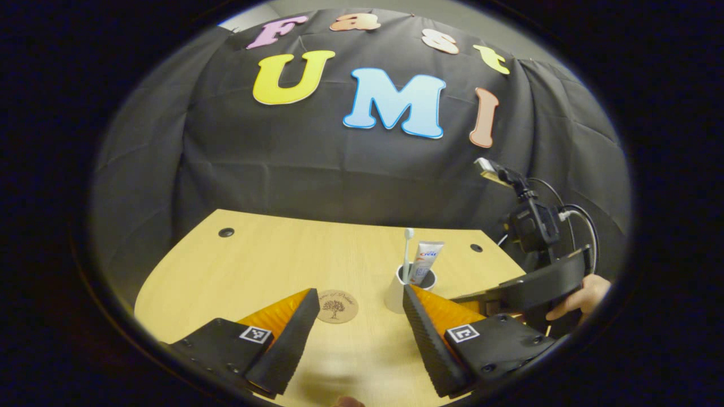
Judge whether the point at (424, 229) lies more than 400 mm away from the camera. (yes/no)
yes
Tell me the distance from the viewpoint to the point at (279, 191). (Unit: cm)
It's 77 cm away.
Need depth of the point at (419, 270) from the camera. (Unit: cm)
About 33 cm from the camera.
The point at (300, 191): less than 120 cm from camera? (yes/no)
yes
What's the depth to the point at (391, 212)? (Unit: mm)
About 845 mm.
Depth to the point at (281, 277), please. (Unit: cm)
Its depth is about 40 cm.
